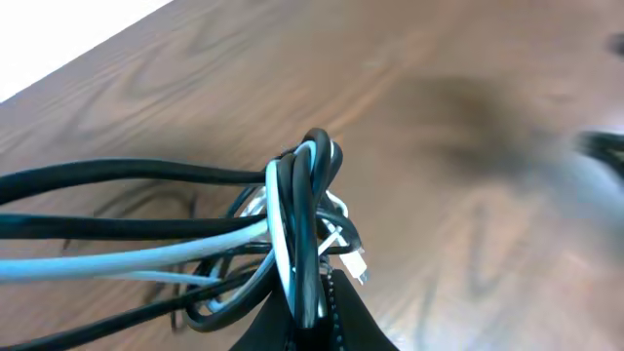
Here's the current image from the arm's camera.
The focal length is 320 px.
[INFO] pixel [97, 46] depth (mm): 440
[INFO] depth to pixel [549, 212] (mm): 380
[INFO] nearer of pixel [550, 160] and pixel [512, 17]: pixel [550, 160]
